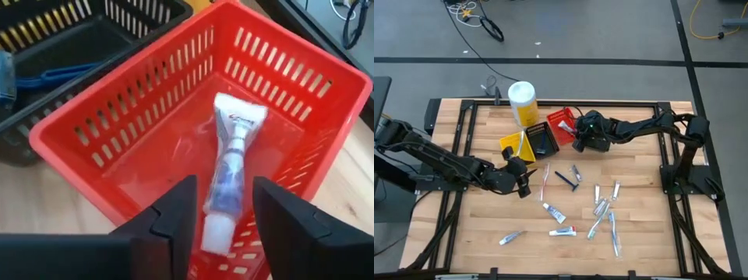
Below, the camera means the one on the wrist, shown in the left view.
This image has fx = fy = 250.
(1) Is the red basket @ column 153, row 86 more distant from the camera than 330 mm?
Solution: No
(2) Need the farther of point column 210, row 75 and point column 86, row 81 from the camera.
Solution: Point column 210, row 75
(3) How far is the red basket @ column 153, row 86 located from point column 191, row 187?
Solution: 85 mm
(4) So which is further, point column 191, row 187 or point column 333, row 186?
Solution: Point column 333, row 186
